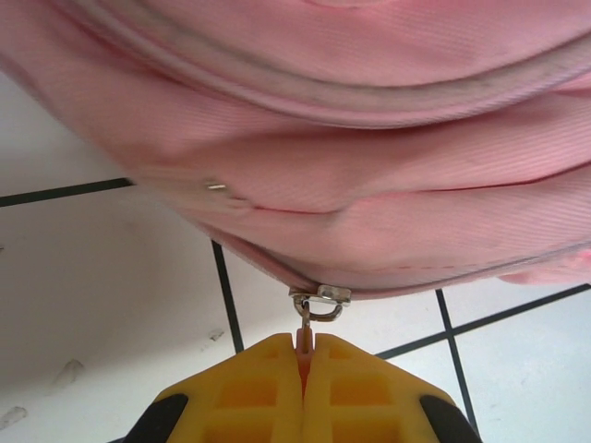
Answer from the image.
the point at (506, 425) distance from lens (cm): 17.8
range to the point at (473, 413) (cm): 17.5
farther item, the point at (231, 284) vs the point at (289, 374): point at (231, 284)
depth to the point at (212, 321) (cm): 15.1
